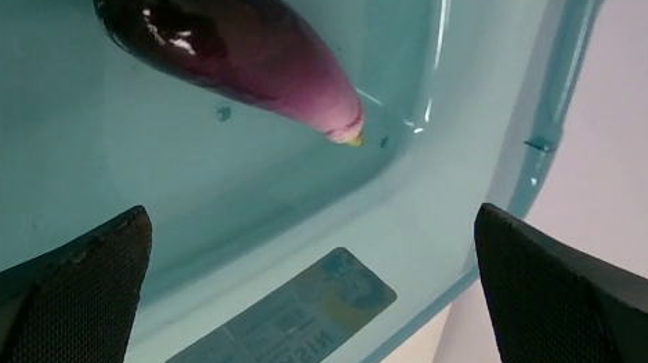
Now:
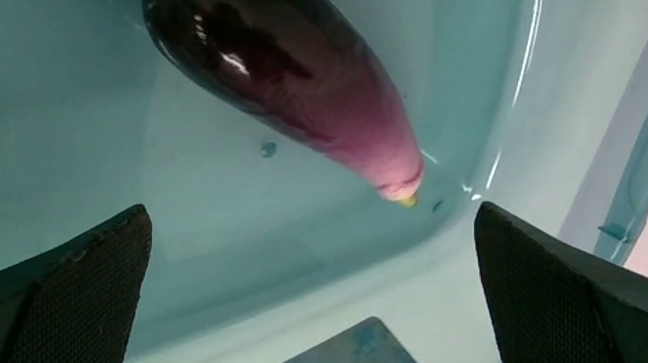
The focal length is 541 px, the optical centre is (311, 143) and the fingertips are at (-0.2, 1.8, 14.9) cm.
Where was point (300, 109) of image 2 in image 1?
[245, 77]
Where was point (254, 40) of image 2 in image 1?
[195, 24]
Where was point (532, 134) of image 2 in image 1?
[462, 66]
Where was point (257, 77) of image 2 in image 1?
[203, 56]
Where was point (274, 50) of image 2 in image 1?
[213, 30]
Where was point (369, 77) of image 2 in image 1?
[301, 41]
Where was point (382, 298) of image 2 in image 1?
[345, 230]
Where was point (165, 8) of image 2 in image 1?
[114, 6]
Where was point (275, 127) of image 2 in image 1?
[226, 95]
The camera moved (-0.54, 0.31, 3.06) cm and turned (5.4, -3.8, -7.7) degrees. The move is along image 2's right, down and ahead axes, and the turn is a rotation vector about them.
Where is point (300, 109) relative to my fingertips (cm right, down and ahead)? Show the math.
Same point in image 1: (245, 77)
Lens distortion: small
Without the rotation = (245, 77) rotated by (-5.4, 3.8, 7.7) degrees = (287, 123)
Disparity in y = 123 - 109 = 14 px
Pixels from centre = 123 - 143 = -20 px
Depth = (focal length * move down - pixels from centre * move ahead) / disparity = (541 * 0.31 - (-20) * 3.06) / 14 = (167.71 - (-61.2)) / 14 = 228.91 / 14 = 16.4 cm
Right of the camera = (x - centre x) * depth / focal length = (300 - 311) * 16.4 / 541 = -0.3 cm
Down from the camera = (y - centre y) * depth / focal length = (109 - 143) * 16.4 / 541 = -1.0 cm
Offset = (right, down, depth) - fingertips = (-0.3, -1.0, 16.4) - (-0.2, 1.8, 14.9) = (-0.1, -2.8, 1.5) cm
Between the fingers? no
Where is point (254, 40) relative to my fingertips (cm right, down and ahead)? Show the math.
Same point in image 1: (195, 24)
Lens distortion: small
Without the rotation = (195, 24) rotated by (-5.4, 3.8, 7.7) degrees = (247, 66)
Disparity in y = 66 - 40 = 26 px
Pixels from centre = 66 - 143 = -77 px
Depth = (focal length * move down - pixels from centre * move ahead) / disparity = (541 * 0.31 - (-77) * 3.06) / 26 = (167.71 - (-235.62)) / 26 = 403.33 / 26 = 15.5 cm
Right of the camera = (x - centre x) * depth / focal length = (254 - 311) * 15.5 / 541 = -1.6 cm
Down from the camera = (y - centre y) * depth / focal length = (40 - 143) * 15.5 / 541 = -3.0 cm
Offset = (right, down, depth) - fingertips = (-1.6, -3.0, 15.5) - (-0.2, 1.8, 14.9) = (-1.4, -4.8, 0.6) cm
Between the fingers? no
